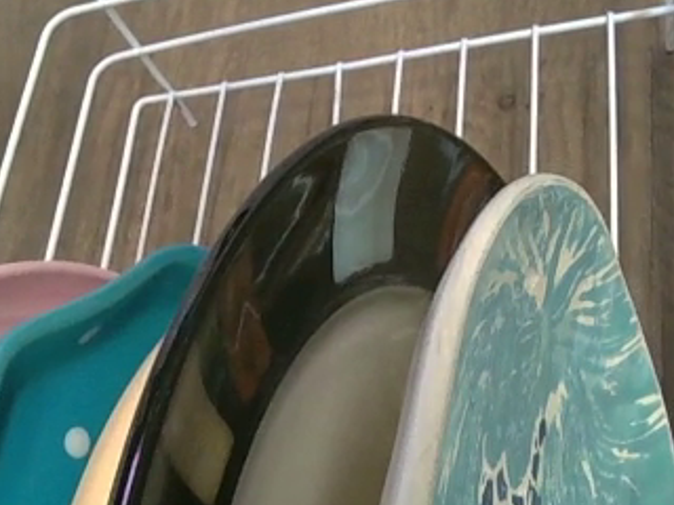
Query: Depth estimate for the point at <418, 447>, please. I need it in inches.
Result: 3.6
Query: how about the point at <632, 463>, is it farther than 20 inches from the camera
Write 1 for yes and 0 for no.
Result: 0
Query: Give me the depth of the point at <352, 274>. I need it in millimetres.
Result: 135
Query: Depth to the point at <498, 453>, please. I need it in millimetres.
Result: 142
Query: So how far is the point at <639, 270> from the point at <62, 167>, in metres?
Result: 0.316
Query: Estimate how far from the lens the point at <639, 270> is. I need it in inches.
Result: 12.3
